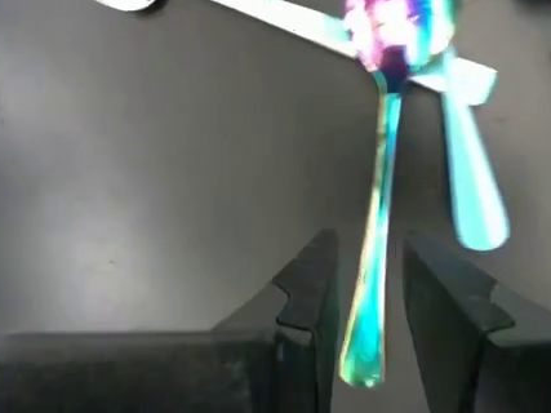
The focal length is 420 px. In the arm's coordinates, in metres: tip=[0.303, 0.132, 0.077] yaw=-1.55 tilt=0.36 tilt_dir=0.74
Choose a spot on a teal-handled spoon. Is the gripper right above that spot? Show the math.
Teal-handled spoon: pixel (470, 194)
Where the gripper would land: (399, 205)
Offset right in the picture ≈ 0.028 m
Offset up in the picture ≈ 0.007 m
Picture right, in the arm's axes = (cos(yaw), sin(yaw)) = (cos(-1.55), sin(-1.55)) = (0.021, -1.000)
Picture up, in the arm's axes = (-sin(yaw), cos(yaw)) = (1.000, 0.021)
Move = offset right * picture right + offset up * picture up = 0.028 * (0.021, -1.000) + 0.007 * (1.000, 0.021) = (0.008, -0.028) m
Goal = tip + move = (0.303, 0.132) + (0.008, -0.028) = (0.311, 0.104) m
Length of the move = sqrt(0.008^2 + (-0.028)^2) = 0.029 m
Lined up (within 0.02 m)? 0.029 >= 0.02, so no
